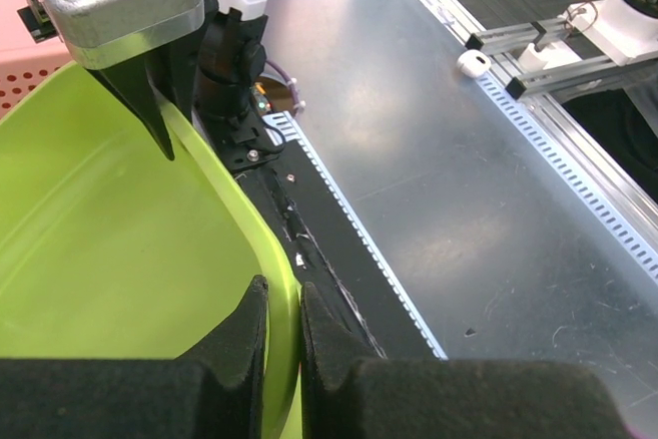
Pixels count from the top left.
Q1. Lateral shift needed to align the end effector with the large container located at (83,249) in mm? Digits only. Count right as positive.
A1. -112

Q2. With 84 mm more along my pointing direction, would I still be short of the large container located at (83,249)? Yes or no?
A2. no

